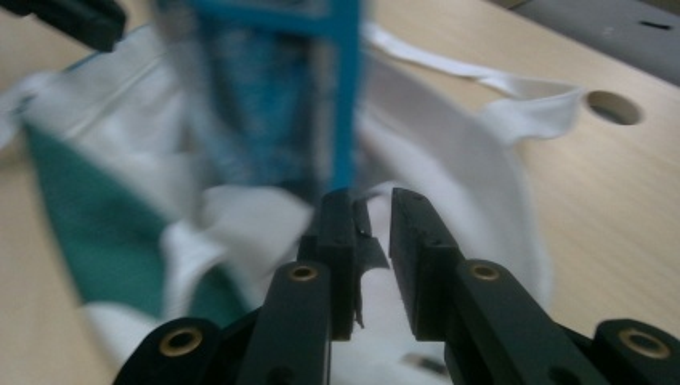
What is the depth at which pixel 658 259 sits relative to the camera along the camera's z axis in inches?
8.91

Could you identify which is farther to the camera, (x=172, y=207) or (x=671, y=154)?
(x=671, y=154)

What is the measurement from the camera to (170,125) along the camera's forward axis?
11.03 inches

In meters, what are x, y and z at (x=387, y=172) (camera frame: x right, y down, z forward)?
(0.036, -0.015, 0.260)

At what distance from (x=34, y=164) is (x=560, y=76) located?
0.462 meters

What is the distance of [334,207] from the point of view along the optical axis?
93 mm

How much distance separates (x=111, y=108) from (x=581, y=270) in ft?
1.220

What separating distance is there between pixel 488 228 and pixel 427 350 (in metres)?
0.094

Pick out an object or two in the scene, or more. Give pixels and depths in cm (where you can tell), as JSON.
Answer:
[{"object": "blurred pouch", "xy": [273, 97]}, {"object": "cloth", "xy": [448, 161], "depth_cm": 26.3}]

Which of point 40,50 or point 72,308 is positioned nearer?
point 72,308

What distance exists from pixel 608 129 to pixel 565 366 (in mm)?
335

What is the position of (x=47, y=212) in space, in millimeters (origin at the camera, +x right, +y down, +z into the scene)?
(-193, 13, 228)

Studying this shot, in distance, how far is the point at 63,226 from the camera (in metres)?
0.220

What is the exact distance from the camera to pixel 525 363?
0.048 metres

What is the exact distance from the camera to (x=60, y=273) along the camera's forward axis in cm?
20.5

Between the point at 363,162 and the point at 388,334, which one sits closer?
the point at 388,334

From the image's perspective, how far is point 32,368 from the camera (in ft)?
0.579

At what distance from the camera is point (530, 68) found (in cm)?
35.2
